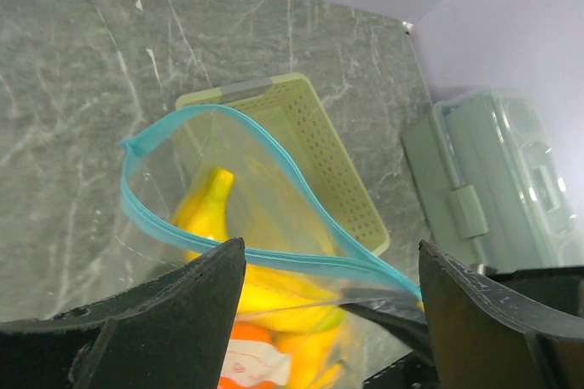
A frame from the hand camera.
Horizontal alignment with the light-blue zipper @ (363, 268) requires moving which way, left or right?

Right

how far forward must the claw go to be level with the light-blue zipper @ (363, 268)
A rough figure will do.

1 cm

